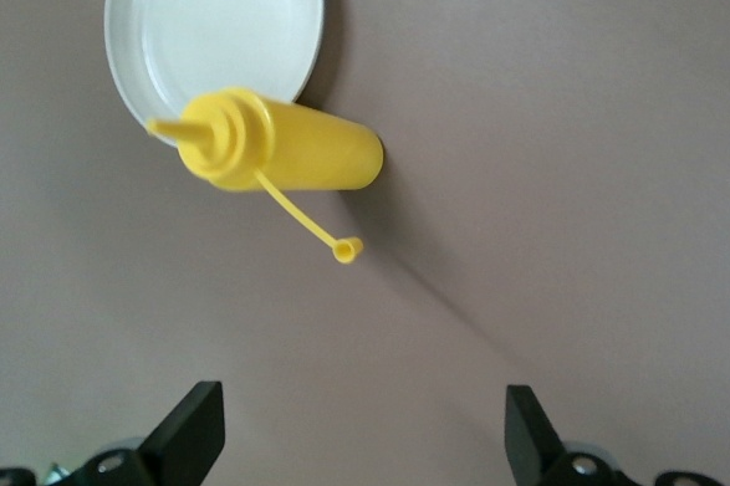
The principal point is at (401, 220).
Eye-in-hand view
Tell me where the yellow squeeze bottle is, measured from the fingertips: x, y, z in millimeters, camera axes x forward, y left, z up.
(40, 57, 94)
